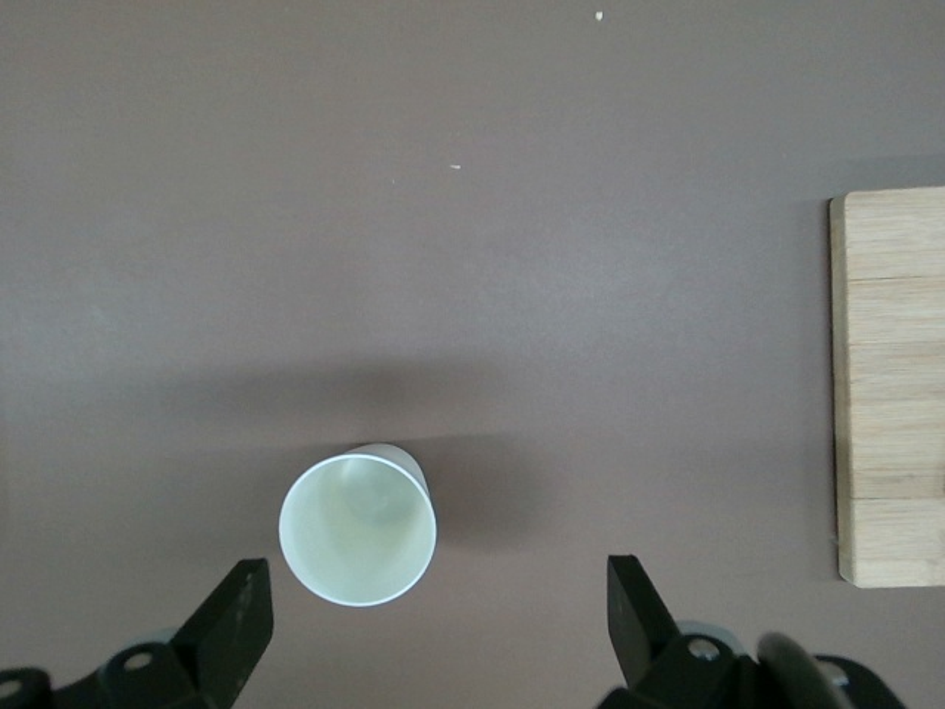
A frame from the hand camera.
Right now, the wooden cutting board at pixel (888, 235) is 0.330 meters from the gripper tips.
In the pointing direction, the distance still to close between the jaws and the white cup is 0.182 meters.
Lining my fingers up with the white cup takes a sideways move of 0.061 meters left.
